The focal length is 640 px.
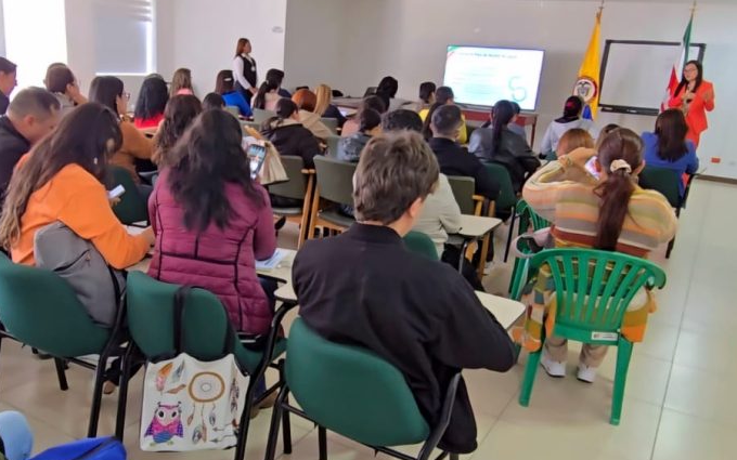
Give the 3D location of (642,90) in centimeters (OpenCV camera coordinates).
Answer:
(410, -208, 1020)

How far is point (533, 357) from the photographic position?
9.44 feet

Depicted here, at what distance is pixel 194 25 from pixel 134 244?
417 inches

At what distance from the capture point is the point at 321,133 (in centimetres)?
539

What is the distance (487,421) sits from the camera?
9.03ft

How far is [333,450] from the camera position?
7.98 feet

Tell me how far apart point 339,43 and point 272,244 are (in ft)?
34.5

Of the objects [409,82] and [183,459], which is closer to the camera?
[183,459]

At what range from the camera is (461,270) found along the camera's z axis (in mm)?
3466

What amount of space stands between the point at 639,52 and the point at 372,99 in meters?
6.19

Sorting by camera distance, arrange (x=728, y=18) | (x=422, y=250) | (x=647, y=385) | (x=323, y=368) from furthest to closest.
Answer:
(x=728, y=18)
(x=647, y=385)
(x=422, y=250)
(x=323, y=368)

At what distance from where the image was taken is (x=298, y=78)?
11331 mm

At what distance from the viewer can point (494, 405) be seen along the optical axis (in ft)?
9.49

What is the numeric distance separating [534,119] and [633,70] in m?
1.55

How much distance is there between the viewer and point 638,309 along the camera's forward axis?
2.74 meters

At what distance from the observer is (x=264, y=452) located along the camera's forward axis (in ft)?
7.61

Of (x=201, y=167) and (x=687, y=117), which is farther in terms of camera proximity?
(x=687, y=117)

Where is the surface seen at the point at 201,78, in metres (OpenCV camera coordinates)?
(-3.18, -2.84, 12.10)

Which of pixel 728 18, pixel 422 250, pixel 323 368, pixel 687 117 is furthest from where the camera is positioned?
pixel 728 18

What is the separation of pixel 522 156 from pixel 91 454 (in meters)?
4.69

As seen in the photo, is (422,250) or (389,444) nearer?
(389,444)

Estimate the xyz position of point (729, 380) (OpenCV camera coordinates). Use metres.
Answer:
(1.84, 0.78, 3.37)

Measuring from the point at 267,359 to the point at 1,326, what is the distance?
109 cm
